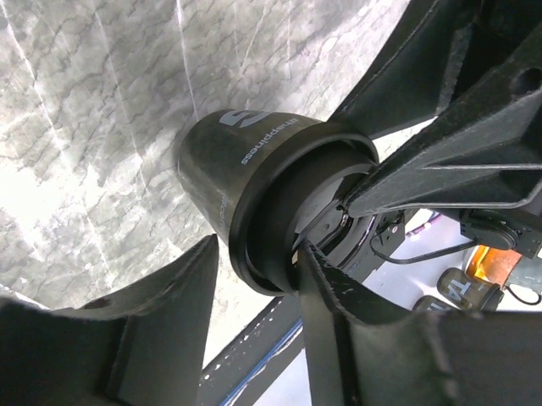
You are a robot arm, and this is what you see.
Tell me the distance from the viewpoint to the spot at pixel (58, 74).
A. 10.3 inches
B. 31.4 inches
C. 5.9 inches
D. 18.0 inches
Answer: C
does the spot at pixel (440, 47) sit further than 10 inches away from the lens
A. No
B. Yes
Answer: A
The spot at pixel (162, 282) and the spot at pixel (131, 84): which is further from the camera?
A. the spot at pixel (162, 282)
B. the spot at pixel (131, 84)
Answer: B
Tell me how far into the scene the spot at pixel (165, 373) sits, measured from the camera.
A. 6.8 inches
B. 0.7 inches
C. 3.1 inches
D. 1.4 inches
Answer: C
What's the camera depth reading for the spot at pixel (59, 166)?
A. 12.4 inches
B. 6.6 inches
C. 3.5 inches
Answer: B
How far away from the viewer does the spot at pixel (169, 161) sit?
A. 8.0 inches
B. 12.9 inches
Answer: A
